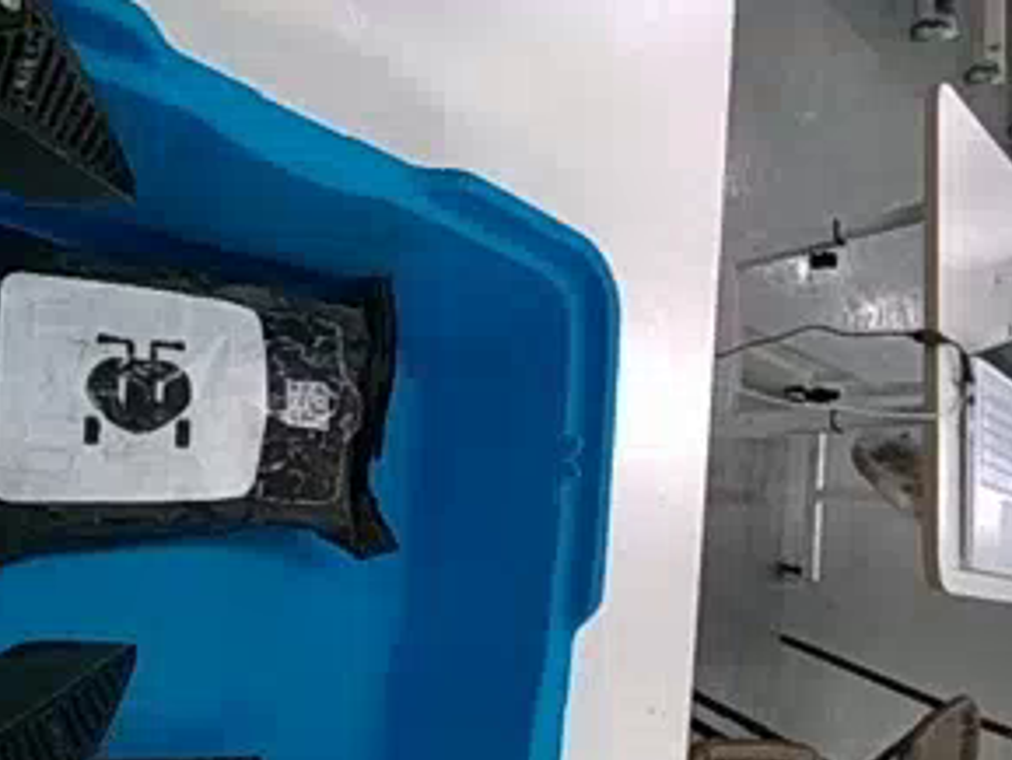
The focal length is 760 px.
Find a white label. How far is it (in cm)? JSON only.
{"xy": [131, 365], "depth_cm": 19.5}
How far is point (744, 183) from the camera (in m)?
1.967
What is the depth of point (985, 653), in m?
3.007
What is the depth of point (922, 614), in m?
2.596
